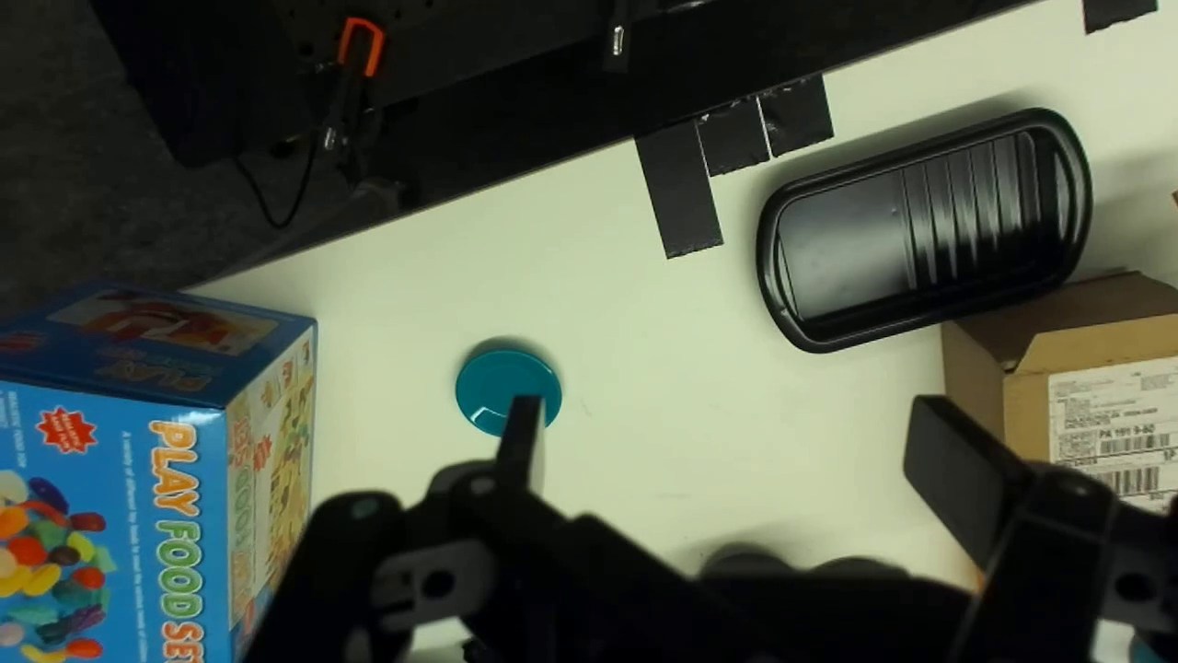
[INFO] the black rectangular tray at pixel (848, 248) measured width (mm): 151
